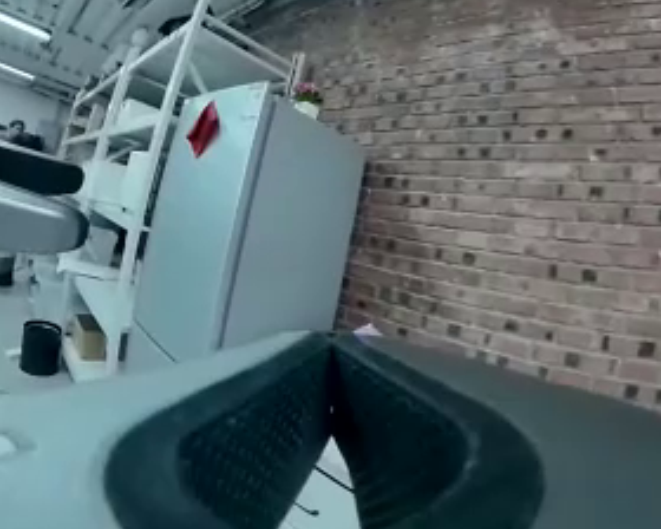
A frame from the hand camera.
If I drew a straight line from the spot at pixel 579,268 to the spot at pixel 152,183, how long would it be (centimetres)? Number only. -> 145
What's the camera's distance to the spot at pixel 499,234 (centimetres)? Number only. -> 107
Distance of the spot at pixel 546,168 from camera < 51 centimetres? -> no
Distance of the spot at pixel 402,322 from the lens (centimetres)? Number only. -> 128
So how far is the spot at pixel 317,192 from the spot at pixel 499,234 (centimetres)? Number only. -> 60
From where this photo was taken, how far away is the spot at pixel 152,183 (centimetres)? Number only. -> 125
